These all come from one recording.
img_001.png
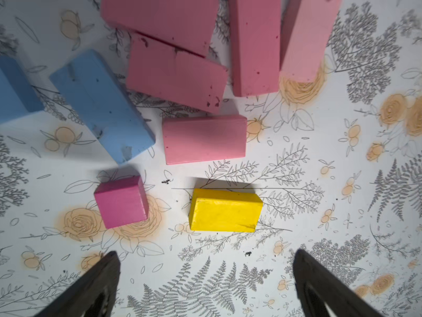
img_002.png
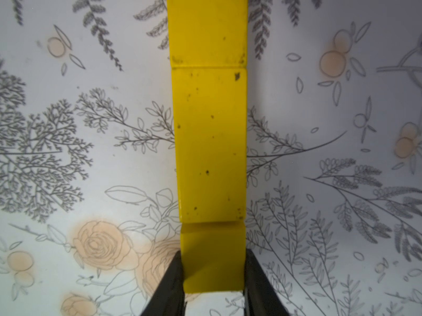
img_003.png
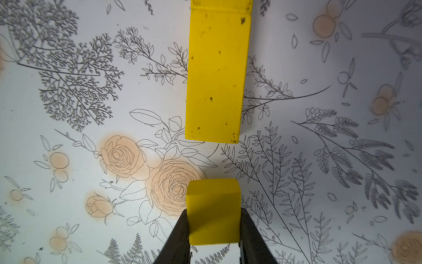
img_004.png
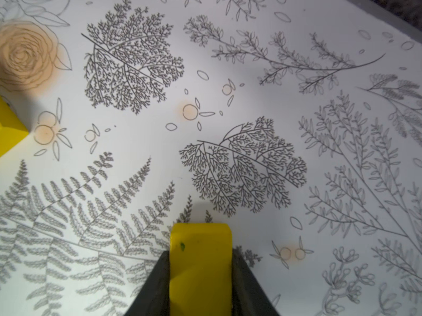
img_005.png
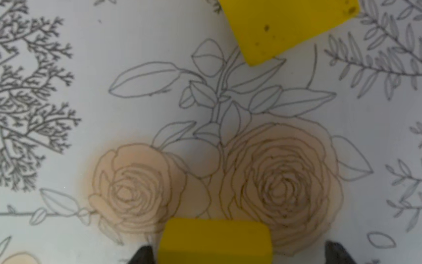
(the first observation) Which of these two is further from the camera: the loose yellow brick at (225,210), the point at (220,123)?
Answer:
loose yellow brick at (225,210)
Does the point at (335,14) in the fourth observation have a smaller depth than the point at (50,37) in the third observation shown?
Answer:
no
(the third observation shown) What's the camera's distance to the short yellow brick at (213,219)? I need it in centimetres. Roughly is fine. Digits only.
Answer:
8
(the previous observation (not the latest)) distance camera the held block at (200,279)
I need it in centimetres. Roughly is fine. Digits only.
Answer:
8
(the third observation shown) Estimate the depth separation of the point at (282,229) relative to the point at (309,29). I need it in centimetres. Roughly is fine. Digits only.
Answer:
2
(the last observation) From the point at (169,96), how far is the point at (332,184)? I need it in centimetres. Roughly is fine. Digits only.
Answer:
5
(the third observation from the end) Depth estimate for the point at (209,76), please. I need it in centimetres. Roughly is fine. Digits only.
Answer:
8
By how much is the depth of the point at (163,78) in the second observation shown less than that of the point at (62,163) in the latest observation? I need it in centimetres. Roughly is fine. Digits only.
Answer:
2
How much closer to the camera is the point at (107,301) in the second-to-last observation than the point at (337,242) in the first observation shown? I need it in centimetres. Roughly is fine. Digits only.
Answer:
13
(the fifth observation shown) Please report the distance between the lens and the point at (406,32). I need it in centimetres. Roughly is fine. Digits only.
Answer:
9
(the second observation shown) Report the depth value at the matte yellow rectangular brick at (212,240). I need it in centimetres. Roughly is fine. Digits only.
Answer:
8
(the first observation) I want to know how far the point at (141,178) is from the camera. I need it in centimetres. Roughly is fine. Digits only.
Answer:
14
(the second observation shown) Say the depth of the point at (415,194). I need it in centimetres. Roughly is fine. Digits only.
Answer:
10
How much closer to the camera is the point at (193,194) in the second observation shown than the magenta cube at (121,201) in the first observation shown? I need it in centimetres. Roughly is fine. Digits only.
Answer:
5
